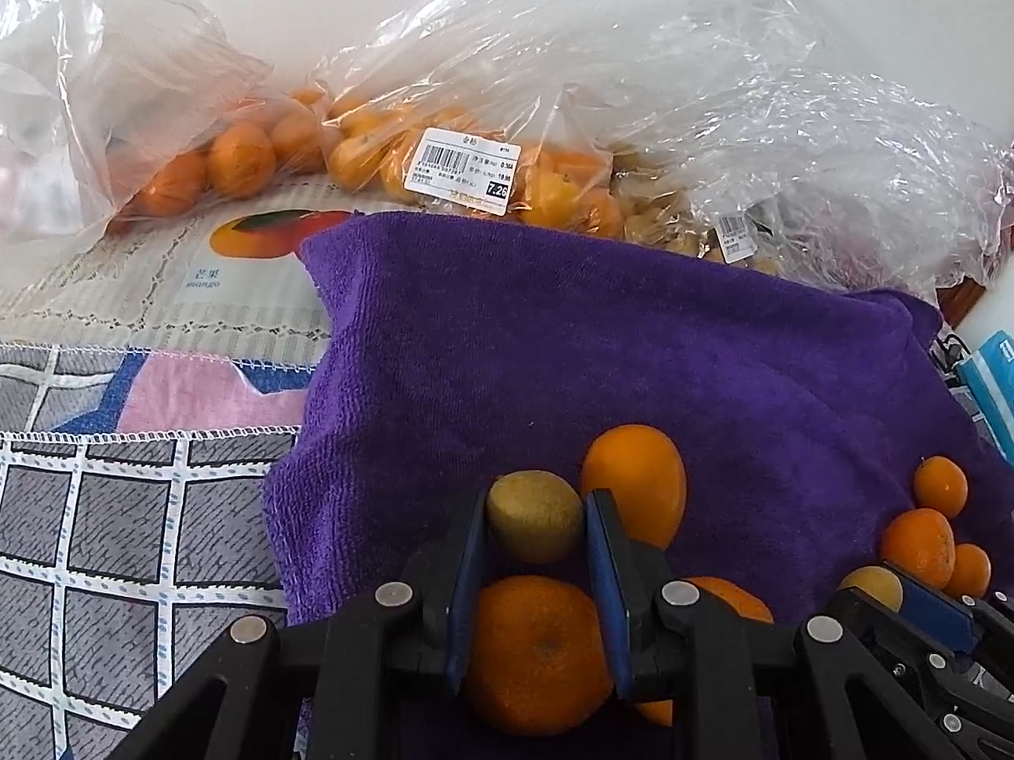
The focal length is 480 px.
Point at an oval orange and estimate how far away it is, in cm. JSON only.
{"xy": [637, 483], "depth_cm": 12.8}
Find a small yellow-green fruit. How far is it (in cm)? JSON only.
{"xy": [535, 514], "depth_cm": 11.0}
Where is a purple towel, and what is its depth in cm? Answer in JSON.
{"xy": [621, 346], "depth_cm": 19.9}
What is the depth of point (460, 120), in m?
0.223
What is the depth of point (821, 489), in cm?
18.1
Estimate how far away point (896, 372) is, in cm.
24.5
